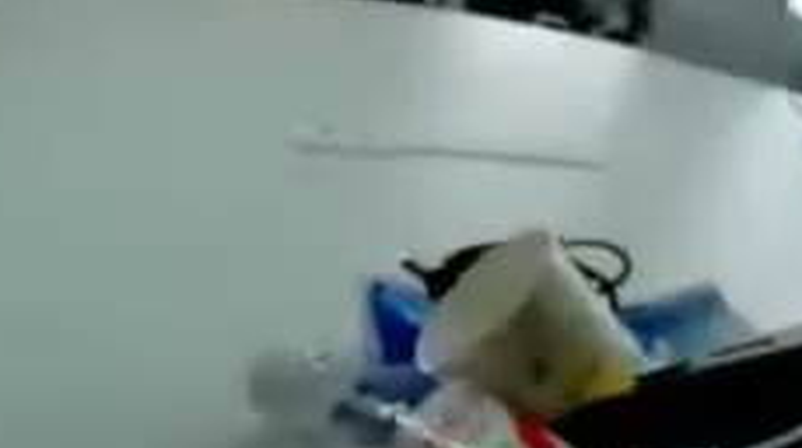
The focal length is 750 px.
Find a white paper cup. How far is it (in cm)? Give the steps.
Pixel: (523, 327)
Endpoints: (467, 271), (573, 406)
Span in pixels = √((573 − 467)² + (406 − 271)²) = 172 px
Actual span ≈ 6.2 cm
Depth = focal length × actual span / span in pixels = 750 × 6.2 / 172 = 27.0 cm
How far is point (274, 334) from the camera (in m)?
0.34
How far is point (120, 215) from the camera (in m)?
0.39
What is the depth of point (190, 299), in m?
0.34
